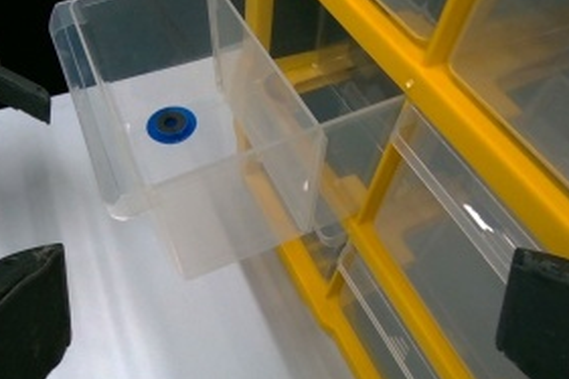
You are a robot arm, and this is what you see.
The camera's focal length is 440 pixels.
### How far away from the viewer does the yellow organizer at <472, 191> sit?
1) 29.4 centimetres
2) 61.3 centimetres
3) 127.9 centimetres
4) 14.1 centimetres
4

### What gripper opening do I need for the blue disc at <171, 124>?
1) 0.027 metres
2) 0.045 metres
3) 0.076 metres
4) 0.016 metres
1

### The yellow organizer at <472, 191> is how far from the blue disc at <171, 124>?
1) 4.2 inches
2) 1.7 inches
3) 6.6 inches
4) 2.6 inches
3

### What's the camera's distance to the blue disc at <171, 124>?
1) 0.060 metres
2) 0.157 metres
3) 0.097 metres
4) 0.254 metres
4

